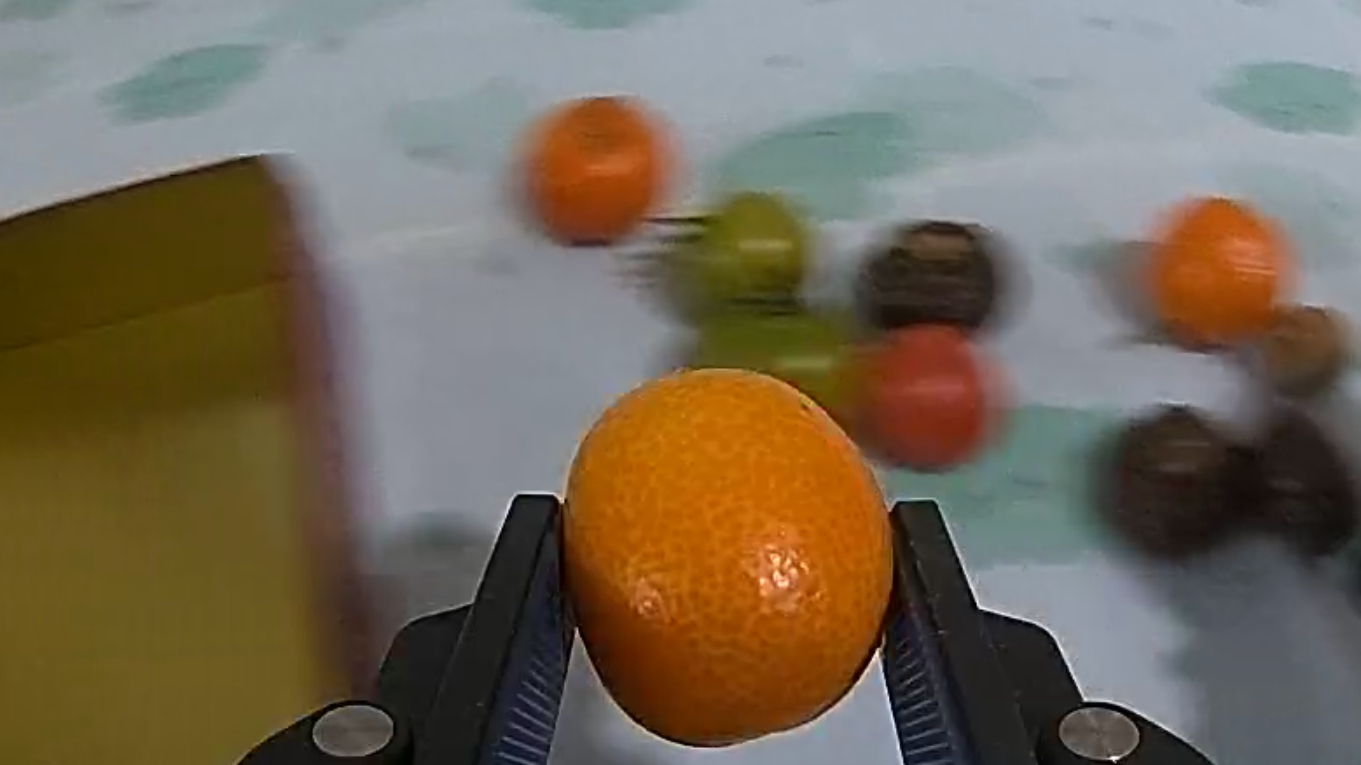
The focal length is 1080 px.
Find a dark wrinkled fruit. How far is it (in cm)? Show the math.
Position in the image: (933, 275)
Opposite edges: (860, 273), (998, 278)
Apparent size = sqrt((998 - 860)**2 + (278 - 273)**2) = 138 px
Real size ~ 3.5 cm
Depth = focal length * real size / apparent size = 1080 * 3.5 / 138 = 27.4 cm
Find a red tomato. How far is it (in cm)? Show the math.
Position in the image: (933, 402)
Opposite edges: (929, 325), (929, 468)
Apparent size = 468 - 325 = 143 px
Real size ~ 3.3 cm
Depth = focal length * real size / apparent size = 1080 * 3.3 / 143 = 24.9 cm
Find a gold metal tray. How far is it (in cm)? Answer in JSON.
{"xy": [39, 519], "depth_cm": 23.9}
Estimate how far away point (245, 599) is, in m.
0.227
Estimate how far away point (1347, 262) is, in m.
0.291
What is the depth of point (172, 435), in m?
0.258
